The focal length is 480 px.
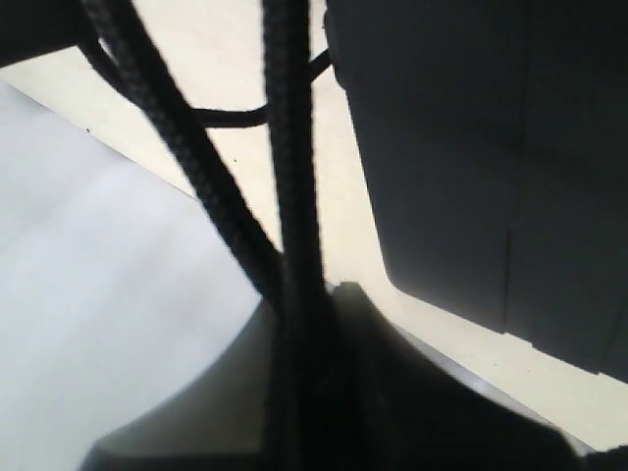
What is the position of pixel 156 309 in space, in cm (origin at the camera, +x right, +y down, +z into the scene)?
(-15.3, 9.5, 47.9)

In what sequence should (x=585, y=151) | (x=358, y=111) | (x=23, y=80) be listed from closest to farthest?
1. (x=585, y=151)
2. (x=358, y=111)
3. (x=23, y=80)

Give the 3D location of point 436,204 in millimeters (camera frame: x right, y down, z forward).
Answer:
(50, -4, 193)

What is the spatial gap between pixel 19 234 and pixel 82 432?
22.4 centimetres

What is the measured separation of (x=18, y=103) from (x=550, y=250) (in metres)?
0.650

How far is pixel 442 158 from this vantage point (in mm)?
172

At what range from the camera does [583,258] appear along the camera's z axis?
166mm

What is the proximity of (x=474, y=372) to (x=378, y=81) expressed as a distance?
0.360 m

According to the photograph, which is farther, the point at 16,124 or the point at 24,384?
the point at 16,124

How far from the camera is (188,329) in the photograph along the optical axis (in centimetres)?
46.9

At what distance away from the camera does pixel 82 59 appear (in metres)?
0.432

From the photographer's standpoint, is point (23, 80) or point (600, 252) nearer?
point (600, 252)

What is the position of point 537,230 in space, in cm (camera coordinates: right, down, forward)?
(7.9, 0.6, 17.0)

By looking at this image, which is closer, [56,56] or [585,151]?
[585,151]

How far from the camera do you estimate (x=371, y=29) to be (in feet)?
0.488

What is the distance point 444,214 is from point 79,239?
1.445ft

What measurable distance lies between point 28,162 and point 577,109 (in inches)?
23.41

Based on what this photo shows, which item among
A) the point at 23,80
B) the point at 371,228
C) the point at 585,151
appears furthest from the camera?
the point at 23,80

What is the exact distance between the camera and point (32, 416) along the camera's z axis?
0.429m

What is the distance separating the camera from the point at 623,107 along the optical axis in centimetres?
12.1

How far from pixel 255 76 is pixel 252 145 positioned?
0.252 ft

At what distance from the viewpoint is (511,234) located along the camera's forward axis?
0.179 meters

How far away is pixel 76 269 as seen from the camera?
50.0 cm
